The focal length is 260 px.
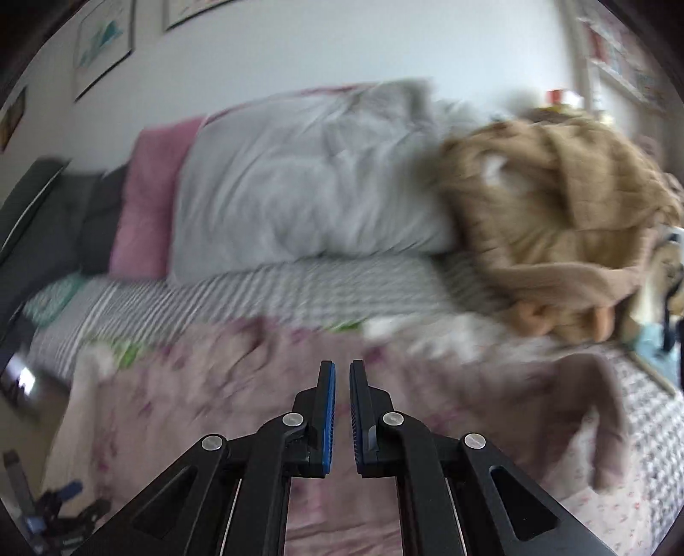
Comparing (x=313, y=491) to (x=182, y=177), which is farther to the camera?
(x=182, y=177)

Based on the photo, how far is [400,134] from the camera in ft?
1.913

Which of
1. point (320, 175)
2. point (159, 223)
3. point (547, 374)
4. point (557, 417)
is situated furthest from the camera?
point (159, 223)

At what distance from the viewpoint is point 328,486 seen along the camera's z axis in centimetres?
25.3

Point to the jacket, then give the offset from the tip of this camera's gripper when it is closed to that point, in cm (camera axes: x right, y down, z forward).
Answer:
(214, 385), offset (-20.0, 9.5, 23.1)

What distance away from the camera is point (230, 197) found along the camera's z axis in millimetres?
553

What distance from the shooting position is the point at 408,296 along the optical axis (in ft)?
1.688

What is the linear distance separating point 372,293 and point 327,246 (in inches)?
6.36

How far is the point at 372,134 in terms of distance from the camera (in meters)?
0.577

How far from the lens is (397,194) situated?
571mm

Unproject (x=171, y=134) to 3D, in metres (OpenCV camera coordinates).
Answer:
(-0.560, -0.543, 0.601)

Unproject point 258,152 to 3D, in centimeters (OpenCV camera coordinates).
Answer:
(-21.1, -37.2, 56.7)

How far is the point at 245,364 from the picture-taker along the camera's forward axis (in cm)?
38.3

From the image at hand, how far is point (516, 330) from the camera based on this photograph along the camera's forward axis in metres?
0.382

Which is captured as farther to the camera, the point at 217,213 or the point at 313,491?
the point at 217,213

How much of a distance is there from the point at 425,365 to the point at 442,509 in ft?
1.003

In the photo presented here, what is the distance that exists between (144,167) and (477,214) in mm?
1022

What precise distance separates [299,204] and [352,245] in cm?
15.3
